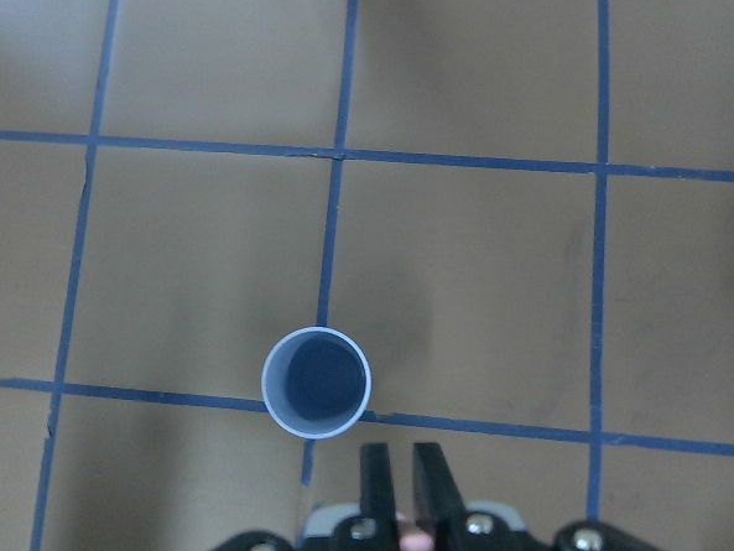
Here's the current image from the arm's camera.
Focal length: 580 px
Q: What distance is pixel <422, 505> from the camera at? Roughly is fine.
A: Its depth is about 14cm.
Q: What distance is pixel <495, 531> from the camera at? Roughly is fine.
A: Its depth is about 11cm.
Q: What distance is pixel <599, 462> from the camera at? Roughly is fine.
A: Its depth is about 50cm.
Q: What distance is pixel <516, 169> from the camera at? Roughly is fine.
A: Its depth is about 54cm.
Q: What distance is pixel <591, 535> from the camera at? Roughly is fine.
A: Its depth is about 11cm.
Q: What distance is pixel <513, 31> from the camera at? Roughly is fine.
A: Its depth is about 55cm.
